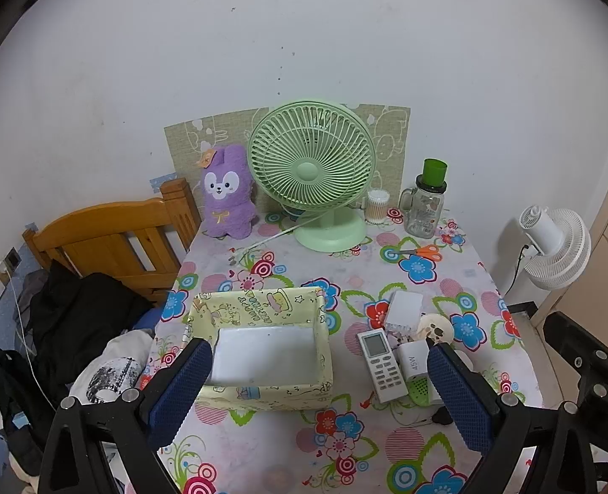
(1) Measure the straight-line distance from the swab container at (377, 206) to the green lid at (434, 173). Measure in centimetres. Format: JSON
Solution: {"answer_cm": 16.7}
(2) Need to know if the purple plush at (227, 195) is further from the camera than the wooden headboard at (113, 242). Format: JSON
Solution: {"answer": false}
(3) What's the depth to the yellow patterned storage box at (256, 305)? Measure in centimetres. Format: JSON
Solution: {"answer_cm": 38.4}
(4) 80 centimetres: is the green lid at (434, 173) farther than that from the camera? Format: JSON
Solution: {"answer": false}
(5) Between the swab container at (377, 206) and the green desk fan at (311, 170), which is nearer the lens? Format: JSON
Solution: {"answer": "green desk fan"}
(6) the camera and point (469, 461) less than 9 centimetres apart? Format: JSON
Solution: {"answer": false}
